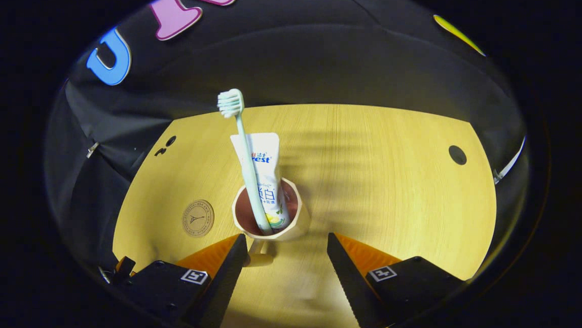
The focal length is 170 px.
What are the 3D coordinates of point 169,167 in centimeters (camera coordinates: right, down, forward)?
(-36.6, 1.4, 39.3)

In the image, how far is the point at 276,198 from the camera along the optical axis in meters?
0.161

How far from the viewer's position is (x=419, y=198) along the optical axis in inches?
7.93

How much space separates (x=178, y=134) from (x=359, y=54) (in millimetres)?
625

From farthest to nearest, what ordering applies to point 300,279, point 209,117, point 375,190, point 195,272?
1. point 209,117
2. point 375,190
3. point 300,279
4. point 195,272

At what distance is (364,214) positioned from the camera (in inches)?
8.50

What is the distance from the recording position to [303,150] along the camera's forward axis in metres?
0.315

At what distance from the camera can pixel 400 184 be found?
22.6cm

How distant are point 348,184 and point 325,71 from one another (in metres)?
0.234

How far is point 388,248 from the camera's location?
174 millimetres

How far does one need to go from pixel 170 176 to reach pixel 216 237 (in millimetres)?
267

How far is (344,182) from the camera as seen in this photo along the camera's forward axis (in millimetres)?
255

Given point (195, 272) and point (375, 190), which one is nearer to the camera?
point (195, 272)

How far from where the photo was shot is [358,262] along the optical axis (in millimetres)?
83

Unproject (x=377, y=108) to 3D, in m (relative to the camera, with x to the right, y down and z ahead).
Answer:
(0.215, -0.153, 0.339)

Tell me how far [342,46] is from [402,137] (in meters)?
0.229

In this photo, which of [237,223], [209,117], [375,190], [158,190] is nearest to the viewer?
[237,223]

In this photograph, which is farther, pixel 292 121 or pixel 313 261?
pixel 292 121

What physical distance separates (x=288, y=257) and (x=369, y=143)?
0.880 feet

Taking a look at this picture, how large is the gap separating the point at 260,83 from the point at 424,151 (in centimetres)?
38.1

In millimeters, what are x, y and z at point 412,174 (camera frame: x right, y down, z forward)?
(214, 22, 229)

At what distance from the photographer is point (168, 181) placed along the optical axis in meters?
0.358

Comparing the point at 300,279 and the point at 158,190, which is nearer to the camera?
the point at 300,279
